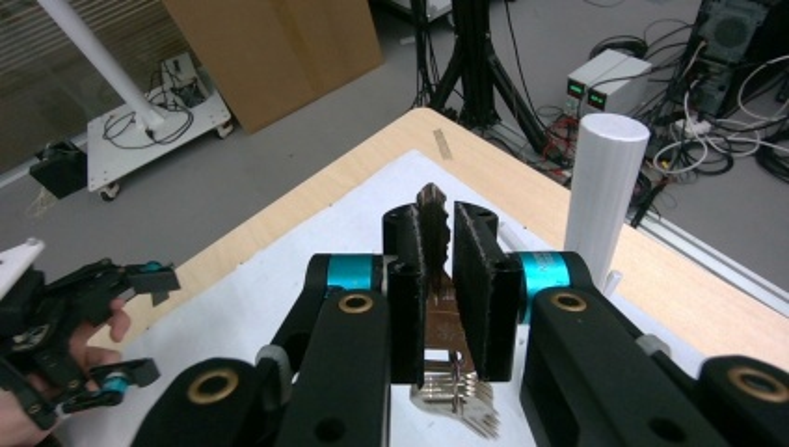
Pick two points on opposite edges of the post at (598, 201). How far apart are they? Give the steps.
Physical size ≈ 1.9 cm
Opposite edges: (572, 196), (628, 208)
Size in the image = √((628 - 572)² + (208 - 196)²) = 57 px
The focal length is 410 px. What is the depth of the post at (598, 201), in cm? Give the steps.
Distance from the camera = focal length · physical size / size in the image = 410 · 1.9 / 57 = 13.7 cm
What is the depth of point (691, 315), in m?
0.340
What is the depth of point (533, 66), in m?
1.739
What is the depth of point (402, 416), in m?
0.336
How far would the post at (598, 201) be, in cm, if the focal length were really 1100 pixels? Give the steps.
Distance from the camera = focal length · physical size / size in the image = 1100 · 1.9 / 57 = 36.7 cm
